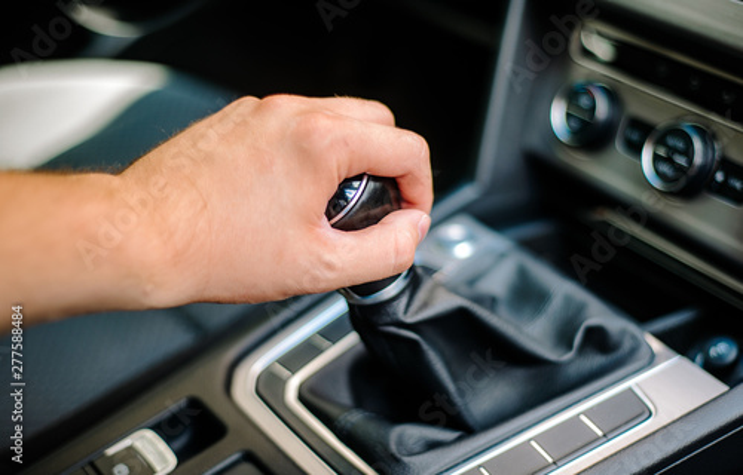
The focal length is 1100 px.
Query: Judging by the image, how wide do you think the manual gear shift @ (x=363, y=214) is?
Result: 4.3cm
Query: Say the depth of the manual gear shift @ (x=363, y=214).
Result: 64.8cm
